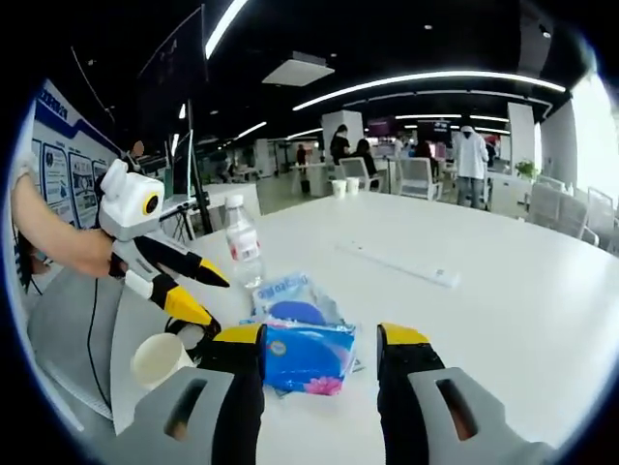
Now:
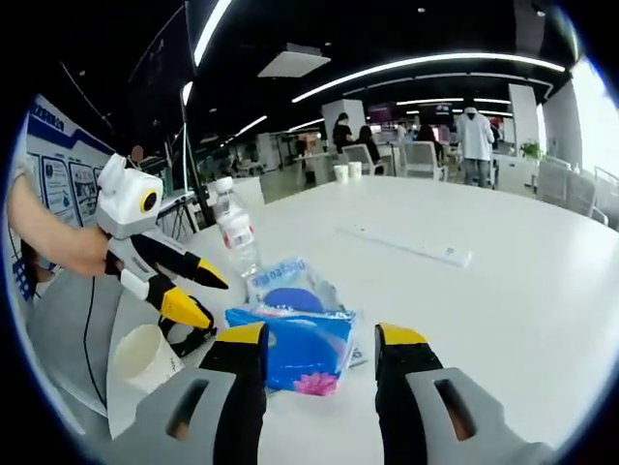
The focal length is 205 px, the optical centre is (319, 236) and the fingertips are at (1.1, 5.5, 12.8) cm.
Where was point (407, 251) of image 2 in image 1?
[401, 270]
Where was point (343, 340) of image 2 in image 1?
[346, 349]
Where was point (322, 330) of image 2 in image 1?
[328, 341]
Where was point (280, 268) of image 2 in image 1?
[285, 283]
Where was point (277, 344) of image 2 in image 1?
[286, 352]
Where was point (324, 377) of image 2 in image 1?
[330, 380]
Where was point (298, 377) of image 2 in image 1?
[308, 380]
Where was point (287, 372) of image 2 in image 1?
[297, 376]
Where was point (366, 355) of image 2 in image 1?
[364, 362]
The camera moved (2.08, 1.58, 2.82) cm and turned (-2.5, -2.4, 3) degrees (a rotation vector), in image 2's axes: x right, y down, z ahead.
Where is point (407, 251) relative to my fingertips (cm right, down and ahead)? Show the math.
Same point in image 1: (401, 270)
Lens distortion: small
Without the rotation = (401, 270) rotated by (2.5, 2.4, -3) degrees = (412, 257)
Disparity in y = 257 - 251 = 6 px, too small to triangulate
Depth ~ 34.3 cm
Right of the camera ~ 15.9 cm
Down from the camera ~ 2.7 cm
From the fingertips = (right, down, depth) - fingertips = (15.9, 2.7, 34.3) - (1.1, 5.5, 12.8) = (14.8, -2.8, 21.5) cm
Between the fingers? no
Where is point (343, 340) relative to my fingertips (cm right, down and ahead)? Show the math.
Same point in image 1: (346, 349)
Lens distortion: too large to triangulate
Depth ~ 15.2 cm
Right of the camera ~ 2.0 cm
Down from the camera ~ 8.5 cm
From the fingertips = (right, down, depth) - fingertips = (2.0, 8.5, 15.2) - (1.1, 5.5, 12.8) = (0.9, 3.0, 2.4) cm
Between the fingers? no
